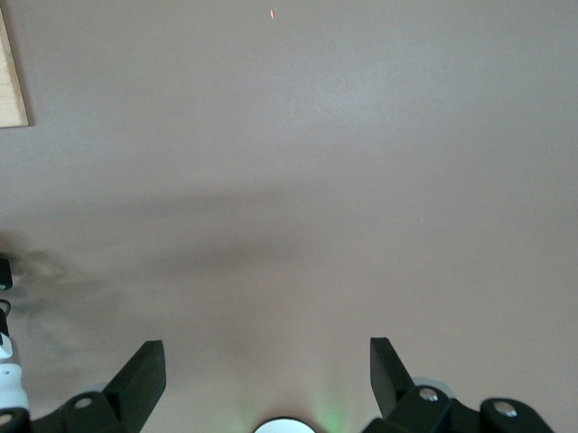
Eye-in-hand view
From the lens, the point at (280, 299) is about 25.0 in away.
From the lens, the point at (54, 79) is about 22.0 in away.
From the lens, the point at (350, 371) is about 26.3 in away.
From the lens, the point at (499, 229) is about 23.7 in away.
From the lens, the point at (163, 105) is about 22.2 in away.
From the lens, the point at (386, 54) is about 21.4 in away.
